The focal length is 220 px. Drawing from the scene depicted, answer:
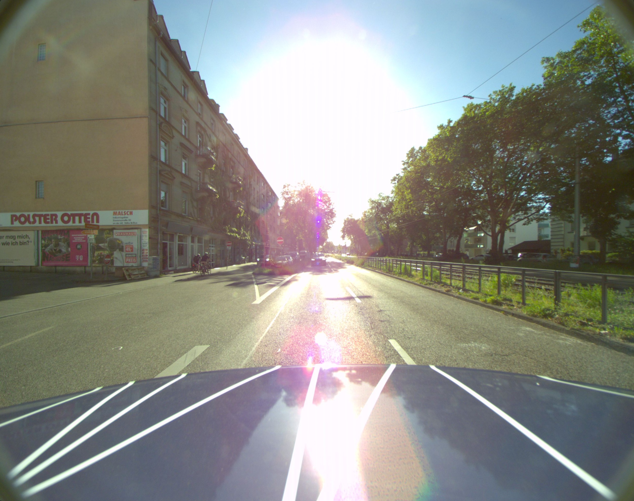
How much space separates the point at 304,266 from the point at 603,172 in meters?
28.5

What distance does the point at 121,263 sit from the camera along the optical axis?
1532 cm

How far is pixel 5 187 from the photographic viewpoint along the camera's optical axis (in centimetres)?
1637

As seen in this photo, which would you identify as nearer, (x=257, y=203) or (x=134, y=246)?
(x=134, y=246)

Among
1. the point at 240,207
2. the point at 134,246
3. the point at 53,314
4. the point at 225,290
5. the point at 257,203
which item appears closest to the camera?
the point at 53,314

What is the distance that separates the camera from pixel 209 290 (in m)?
10.9

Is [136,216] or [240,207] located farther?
[240,207]

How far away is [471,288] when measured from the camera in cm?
800

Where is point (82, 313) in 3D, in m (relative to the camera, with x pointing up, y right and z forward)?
(-1.93, -7.51, 7.09)

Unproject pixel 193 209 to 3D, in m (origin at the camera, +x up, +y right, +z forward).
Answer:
(4.06, -11.62, 20.77)

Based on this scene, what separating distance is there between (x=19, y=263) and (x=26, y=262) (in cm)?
60

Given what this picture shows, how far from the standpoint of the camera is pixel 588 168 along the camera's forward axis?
68.7 feet

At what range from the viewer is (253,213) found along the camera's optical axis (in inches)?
1569

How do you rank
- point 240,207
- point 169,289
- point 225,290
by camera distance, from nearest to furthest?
point 225,290 < point 169,289 < point 240,207

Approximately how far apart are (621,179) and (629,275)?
44.5 ft

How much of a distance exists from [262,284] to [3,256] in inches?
801

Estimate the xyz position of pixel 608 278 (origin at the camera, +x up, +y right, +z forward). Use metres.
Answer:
(-1.63, 18.44, 14.14)

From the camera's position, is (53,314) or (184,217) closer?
(53,314)

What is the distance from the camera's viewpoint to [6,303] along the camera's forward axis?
7.99 metres

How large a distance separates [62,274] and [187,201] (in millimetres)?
9830

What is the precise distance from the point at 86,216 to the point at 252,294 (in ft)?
51.0

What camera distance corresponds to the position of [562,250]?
34.6 meters

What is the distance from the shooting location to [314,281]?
13133 millimetres
